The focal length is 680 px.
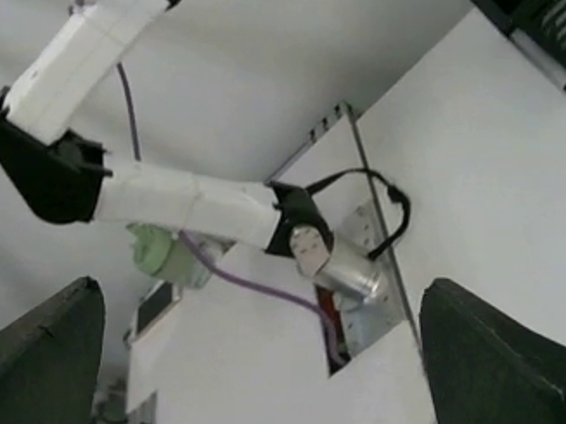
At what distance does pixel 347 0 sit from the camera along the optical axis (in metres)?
0.992

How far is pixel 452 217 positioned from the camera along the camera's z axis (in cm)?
77.8

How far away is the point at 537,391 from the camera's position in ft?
0.284

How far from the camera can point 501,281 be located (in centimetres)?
68.4

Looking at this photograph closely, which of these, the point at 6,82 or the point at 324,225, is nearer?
the point at 324,225

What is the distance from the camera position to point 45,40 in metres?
0.982

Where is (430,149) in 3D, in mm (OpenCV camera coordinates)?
(186, -79, 862)

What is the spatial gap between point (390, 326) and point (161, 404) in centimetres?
49.1

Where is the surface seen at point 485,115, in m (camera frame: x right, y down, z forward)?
(0.241, -0.116, 0.810)

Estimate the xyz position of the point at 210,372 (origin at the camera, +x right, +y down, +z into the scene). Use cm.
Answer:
(-10.9, 24.1, 102.8)

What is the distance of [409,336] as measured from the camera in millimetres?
743

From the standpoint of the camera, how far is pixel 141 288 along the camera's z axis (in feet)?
4.482

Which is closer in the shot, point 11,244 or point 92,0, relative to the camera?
point 92,0

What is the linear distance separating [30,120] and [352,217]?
0.452 metres

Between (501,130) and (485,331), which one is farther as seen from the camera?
(501,130)

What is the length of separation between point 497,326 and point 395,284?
2.275 ft

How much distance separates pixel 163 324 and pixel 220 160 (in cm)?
31.2

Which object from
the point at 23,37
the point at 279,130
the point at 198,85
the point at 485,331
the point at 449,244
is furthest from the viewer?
the point at 279,130

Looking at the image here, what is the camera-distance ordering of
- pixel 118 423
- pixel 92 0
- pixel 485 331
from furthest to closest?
pixel 118 423
pixel 92 0
pixel 485 331

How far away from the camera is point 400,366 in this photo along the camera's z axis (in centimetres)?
73.3

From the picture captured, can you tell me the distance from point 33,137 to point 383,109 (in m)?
0.531

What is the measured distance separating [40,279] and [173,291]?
290 millimetres

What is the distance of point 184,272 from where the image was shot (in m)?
1.149
